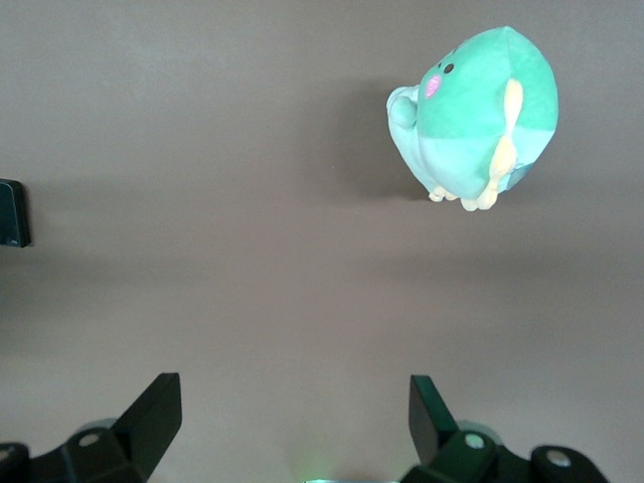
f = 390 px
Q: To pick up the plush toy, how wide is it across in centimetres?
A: 10.8 cm
